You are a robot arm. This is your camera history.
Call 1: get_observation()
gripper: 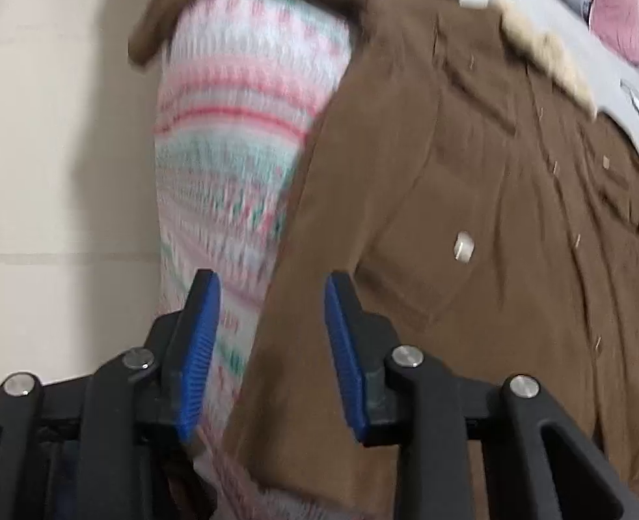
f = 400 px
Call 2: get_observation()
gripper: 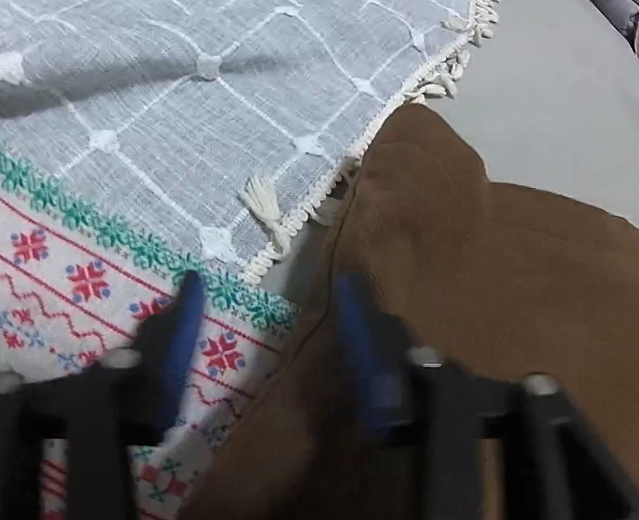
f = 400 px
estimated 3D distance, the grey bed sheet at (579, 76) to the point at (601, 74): 15 cm
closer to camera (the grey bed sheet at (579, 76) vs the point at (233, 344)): the point at (233, 344)
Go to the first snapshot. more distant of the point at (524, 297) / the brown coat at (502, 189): the brown coat at (502, 189)
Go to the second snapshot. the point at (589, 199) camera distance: 30 cm
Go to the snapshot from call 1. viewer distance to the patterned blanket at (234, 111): 26 cm
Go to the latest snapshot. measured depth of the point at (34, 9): 13 cm
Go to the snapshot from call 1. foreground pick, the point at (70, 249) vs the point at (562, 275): the point at (562, 275)
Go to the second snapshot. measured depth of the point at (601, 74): 50 cm
